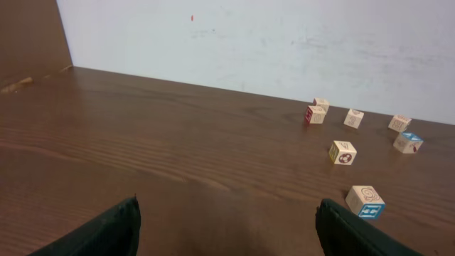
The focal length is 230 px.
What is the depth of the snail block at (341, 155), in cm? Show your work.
Physical size ≈ 3.7 cm
Opposite edges: (341, 163), (343, 141)
Size in pixels = √((343 − 341)² + (163 − 141)²) = 22 px
Distance = focal length × physical size / size in pixels = 230 × 3.7 / 22 = 38.7 cm
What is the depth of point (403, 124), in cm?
49.3
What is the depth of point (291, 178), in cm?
35.2
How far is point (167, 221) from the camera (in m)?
0.269
